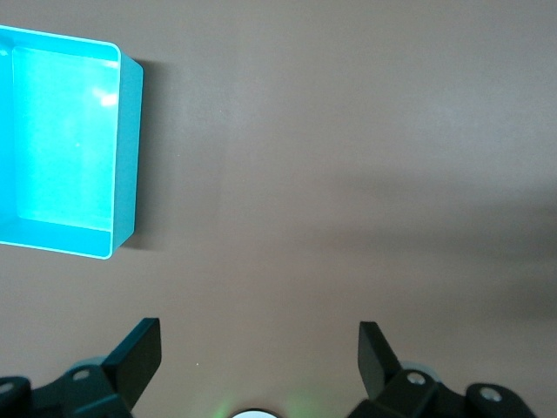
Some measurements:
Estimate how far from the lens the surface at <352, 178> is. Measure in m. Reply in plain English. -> Measured from the camera, the surface at <352, 178> is 0.602 meters away.
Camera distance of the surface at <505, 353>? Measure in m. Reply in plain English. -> In this image, the depth of the surface at <505, 353> is roughly 0.666 meters.
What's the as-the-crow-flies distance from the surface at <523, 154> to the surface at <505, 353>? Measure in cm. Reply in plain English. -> The straight-line distance between the surface at <523, 154> and the surface at <505, 353> is 39.2 centimeters.
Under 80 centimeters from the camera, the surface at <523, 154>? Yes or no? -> Yes.
